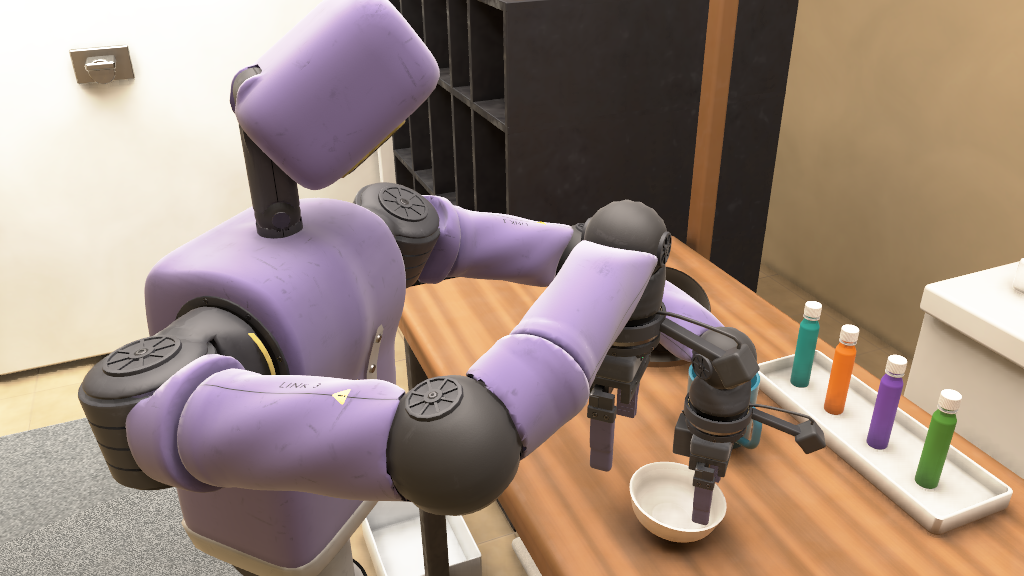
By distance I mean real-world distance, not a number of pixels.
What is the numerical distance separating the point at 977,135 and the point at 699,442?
2016mm

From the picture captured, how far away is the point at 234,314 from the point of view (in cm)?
63.0

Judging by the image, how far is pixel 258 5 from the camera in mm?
2523

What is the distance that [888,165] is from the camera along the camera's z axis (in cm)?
270.8

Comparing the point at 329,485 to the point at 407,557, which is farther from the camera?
the point at 407,557

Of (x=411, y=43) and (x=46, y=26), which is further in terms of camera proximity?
(x=46, y=26)

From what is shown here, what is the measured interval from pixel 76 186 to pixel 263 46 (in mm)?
727

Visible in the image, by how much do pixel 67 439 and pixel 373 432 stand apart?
232.9cm

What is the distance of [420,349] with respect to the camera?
1314 mm

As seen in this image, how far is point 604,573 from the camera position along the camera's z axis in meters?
0.88

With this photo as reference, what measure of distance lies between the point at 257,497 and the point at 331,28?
1.307 ft

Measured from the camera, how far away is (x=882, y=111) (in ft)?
8.82

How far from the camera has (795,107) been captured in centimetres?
306.5

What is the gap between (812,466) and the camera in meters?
1.03

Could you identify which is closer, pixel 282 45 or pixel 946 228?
pixel 282 45

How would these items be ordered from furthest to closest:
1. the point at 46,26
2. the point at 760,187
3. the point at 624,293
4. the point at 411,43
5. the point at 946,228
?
the point at 946,228 → the point at 46,26 → the point at 760,187 → the point at 411,43 → the point at 624,293

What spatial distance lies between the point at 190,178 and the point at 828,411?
221.1 cm

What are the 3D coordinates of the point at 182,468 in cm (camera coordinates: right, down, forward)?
(-21.8, 11.9, 54.0)

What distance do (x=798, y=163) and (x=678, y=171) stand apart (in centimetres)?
151.3

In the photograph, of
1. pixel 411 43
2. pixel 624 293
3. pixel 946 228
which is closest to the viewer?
pixel 624 293

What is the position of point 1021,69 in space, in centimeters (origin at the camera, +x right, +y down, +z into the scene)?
(138.6, -59.4, 222.0)

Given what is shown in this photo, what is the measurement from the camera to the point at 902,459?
3.395 feet

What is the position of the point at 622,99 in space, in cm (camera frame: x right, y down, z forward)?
(22.5, -38.4, 166.3)
